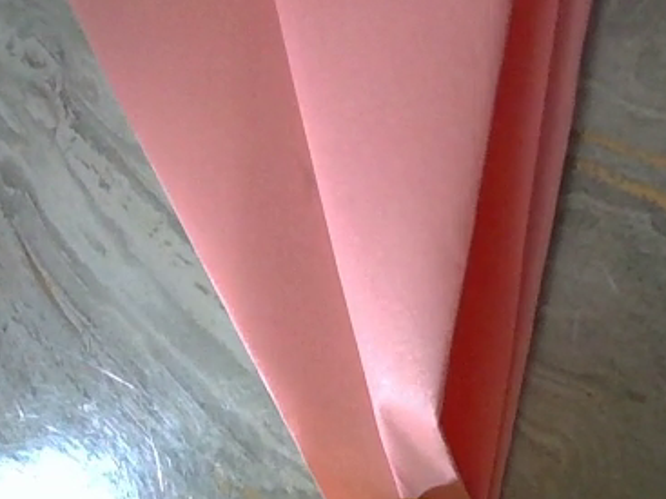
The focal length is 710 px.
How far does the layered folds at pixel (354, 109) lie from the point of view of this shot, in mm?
81
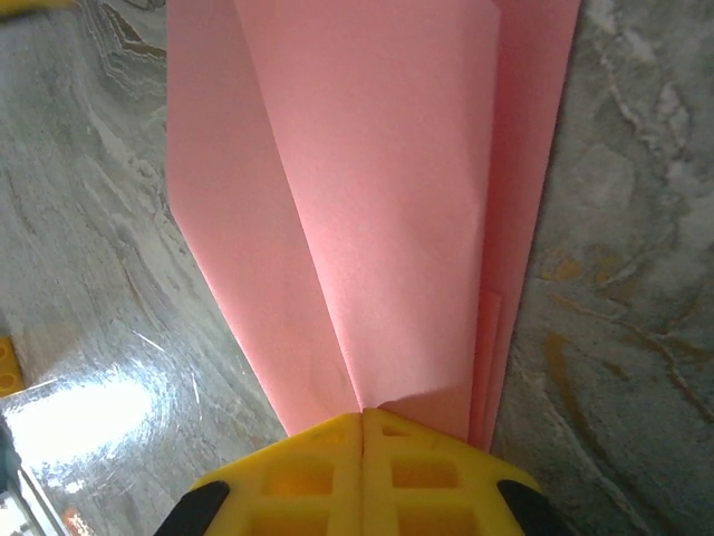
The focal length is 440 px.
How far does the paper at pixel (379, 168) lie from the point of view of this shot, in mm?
79
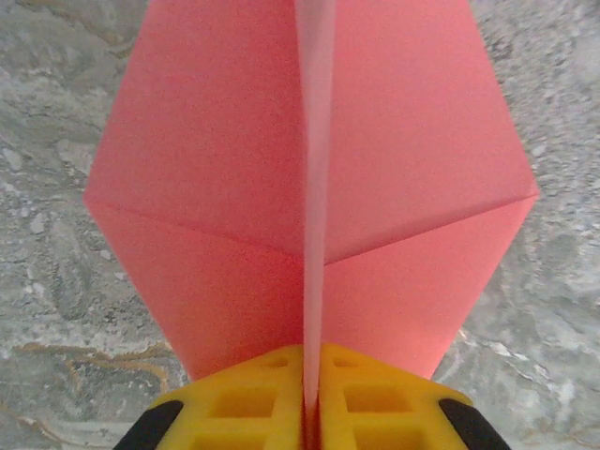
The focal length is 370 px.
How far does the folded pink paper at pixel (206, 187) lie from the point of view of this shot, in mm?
72
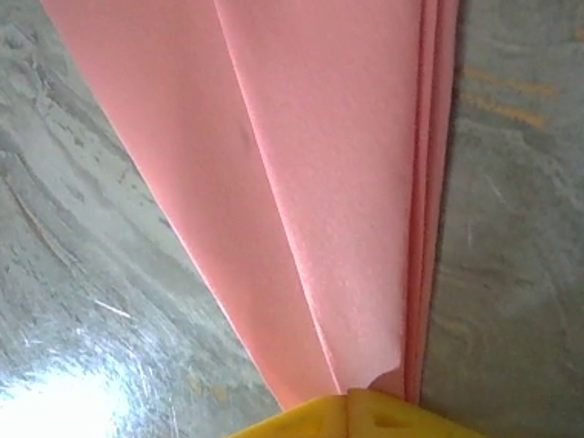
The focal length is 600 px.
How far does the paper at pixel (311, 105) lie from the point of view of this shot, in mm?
82
